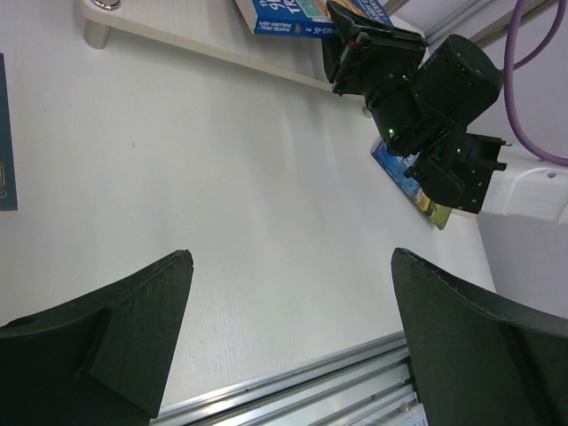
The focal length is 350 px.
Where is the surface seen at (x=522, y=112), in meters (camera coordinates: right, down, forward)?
(0.518, -0.225, 0.760)

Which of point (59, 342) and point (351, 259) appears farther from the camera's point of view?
point (351, 259)

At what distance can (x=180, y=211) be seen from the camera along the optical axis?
1.296 ft

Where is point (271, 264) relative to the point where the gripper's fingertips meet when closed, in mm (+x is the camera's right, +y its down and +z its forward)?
(-23, 46, 298)

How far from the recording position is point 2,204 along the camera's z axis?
0.292 m

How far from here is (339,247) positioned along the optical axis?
52.5 centimetres

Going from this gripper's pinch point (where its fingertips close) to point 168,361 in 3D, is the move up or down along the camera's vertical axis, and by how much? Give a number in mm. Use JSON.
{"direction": "down", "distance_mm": 33}

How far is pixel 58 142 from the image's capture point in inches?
13.39

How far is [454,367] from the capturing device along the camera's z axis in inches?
3.57

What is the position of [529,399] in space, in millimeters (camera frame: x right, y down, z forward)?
(44, 34, 63)

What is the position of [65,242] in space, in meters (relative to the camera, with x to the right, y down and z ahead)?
(-0.209, 0.027, 0.322)

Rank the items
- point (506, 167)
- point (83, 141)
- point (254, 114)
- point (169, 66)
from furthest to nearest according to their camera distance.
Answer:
point (254, 114)
point (169, 66)
point (83, 141)
point (506, 167)

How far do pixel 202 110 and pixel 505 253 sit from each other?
73.5 centimetres

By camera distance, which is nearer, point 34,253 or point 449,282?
point 449,282

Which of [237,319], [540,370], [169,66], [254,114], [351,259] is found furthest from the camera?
[351,259]

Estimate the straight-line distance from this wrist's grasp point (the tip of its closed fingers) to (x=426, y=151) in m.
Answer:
0.269

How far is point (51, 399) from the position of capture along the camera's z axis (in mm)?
66

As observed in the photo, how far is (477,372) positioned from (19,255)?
0.356 m

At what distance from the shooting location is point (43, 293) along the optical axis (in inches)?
11.90

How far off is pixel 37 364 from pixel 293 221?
0.429 m

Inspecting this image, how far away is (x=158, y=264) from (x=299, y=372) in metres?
0.360

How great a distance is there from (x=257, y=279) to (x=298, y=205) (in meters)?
0.127

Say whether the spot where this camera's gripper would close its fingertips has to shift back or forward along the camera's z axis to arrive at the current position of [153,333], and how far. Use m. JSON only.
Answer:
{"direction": "back", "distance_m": 0.040}

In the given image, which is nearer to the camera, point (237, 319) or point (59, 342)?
point (59, 342)

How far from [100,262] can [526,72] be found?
90.4cm

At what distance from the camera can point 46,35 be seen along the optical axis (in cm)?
35.9

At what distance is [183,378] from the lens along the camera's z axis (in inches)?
13.82
